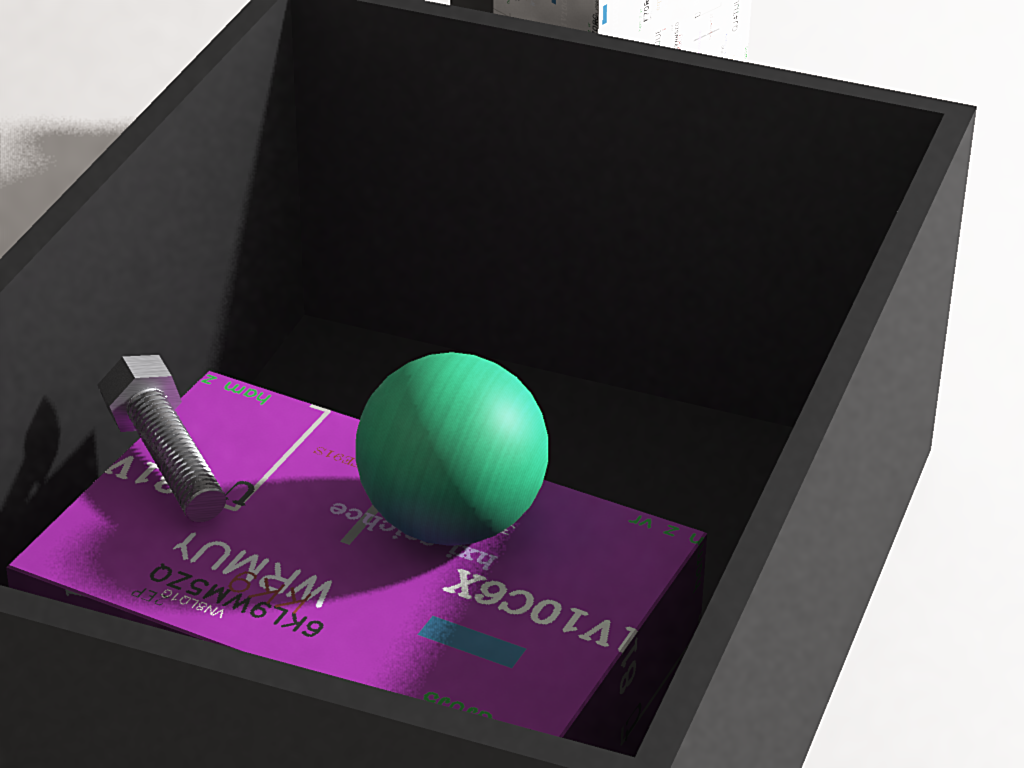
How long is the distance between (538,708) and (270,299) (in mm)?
352

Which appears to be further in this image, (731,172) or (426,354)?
(426,354)

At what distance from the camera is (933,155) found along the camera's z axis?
0.995 meters

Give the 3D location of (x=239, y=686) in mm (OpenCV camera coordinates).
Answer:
(-79, 88, 761)

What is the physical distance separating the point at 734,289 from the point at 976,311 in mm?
161

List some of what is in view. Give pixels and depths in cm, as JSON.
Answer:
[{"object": "bolt", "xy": [162, 431], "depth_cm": 93.9}]

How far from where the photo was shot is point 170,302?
1053mm

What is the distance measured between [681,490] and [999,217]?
10.77 inches

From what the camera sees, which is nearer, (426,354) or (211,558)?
(211,558)

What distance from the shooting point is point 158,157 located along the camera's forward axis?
1013mm

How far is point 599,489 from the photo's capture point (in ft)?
3.599

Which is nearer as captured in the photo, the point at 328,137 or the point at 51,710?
the point at 51,710

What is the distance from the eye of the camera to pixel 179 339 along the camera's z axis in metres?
1.070

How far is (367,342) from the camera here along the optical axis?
118.0 centimetres

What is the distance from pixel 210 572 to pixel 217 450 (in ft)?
0.225

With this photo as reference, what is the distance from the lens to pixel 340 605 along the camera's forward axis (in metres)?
0.892

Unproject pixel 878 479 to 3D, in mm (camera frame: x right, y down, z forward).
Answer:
(139, 36, 994)

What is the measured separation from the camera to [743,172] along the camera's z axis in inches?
42.08
